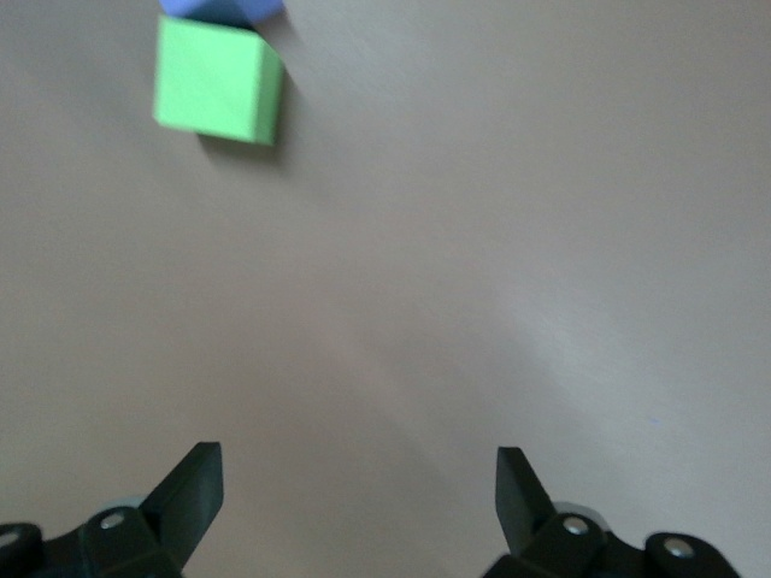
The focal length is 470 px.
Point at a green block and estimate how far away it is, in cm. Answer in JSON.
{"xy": [218, 72], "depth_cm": 28.2}
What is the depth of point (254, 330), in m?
0.383
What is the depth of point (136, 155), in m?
0.352
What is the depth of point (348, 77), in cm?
33.4
